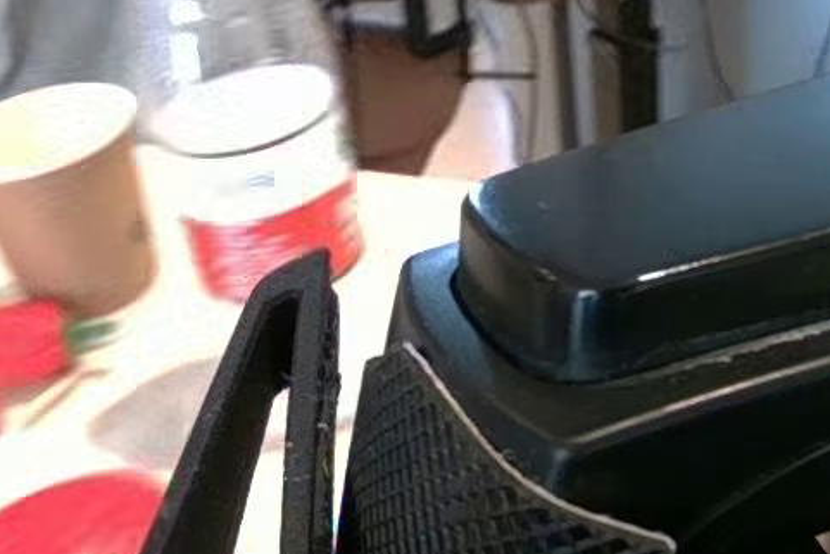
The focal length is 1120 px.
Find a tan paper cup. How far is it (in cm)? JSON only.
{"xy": [54, 187], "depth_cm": 44.0}
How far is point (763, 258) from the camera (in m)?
0.070
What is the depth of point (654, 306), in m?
0.070
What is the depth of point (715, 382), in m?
0.069
